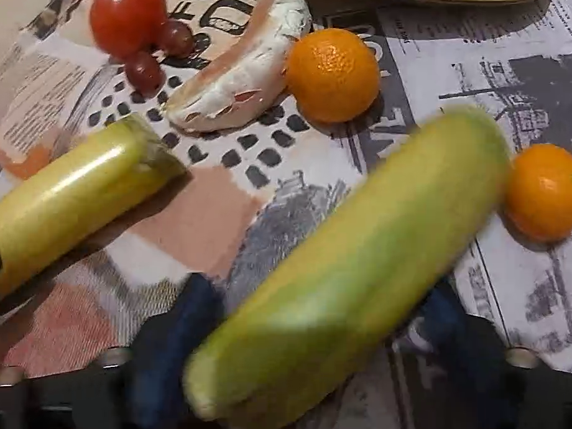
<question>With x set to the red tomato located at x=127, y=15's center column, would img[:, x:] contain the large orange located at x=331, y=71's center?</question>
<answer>Yes</answer>
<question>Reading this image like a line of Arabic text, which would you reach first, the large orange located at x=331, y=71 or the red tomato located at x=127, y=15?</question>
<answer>The large orange</answer>
